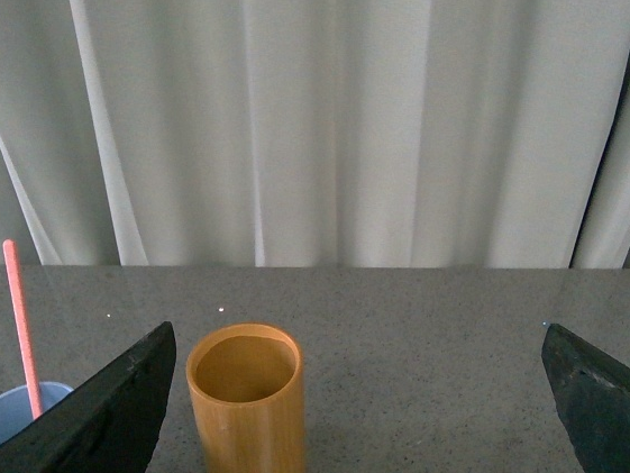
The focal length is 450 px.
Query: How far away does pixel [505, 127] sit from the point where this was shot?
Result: Around 55.6 cm.
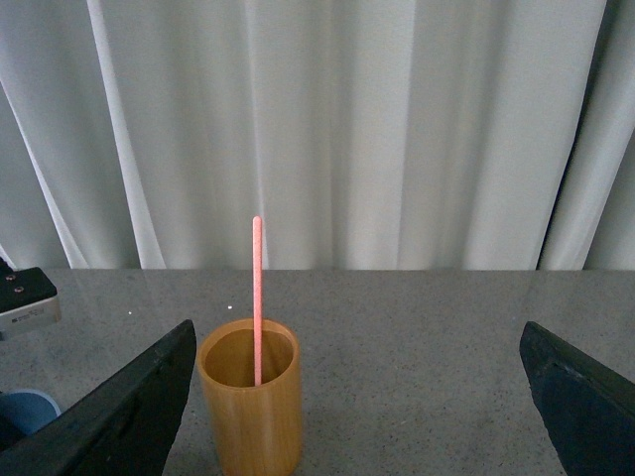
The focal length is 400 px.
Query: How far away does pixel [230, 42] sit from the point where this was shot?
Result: Around 50.4 cm.
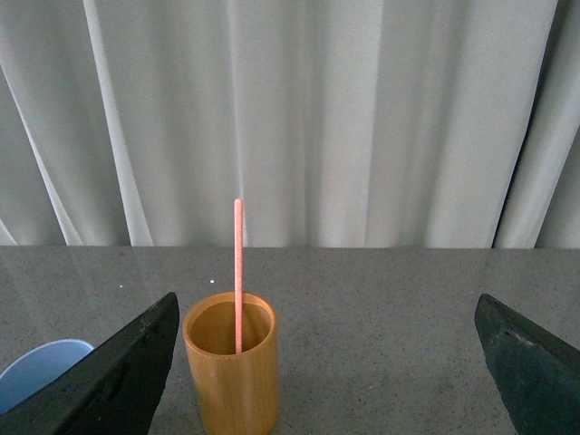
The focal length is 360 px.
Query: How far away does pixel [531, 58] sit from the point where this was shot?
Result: Around 48.7 cm.
